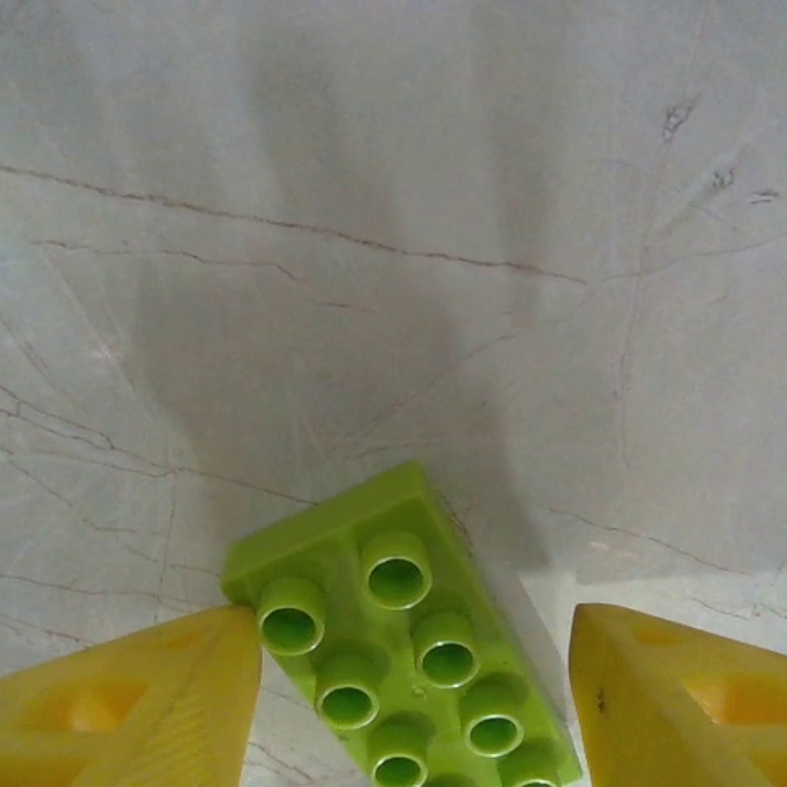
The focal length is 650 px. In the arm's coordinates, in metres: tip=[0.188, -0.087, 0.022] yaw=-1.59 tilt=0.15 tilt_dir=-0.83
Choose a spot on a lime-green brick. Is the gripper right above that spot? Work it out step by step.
Lime-green brick: at (377, 615)
Going straight down, the gripper lands at: (412, 639)
Offset right in the image ≈ -0.005 m
Offset up in the image ≈ 0.004 m
Image right, in the arm's axes = (cos(yaw), sin(yaw)) = (cos(-1.59), sin(-1.59)) = (-0.019, -1.000)
Image up, in the arm's axes = (-sin(yaw), cos(yaw)) = (1.000, -0.019)
Move = offset right · image right + offset up · image up = -0.005 · (-0.019, -1.000) + 0.004 · (1.000, -0.019) = (0.004, 0.005) m
Goal = tip + move = (0.188, -0.087) + (0.004, 0.005) = (0.192, -0.082) m
Distance to move = √(0.004² + 0.005²) = 0.006 m
Lined up (within 0.02 m)? 0.006 < 0.02, so yes
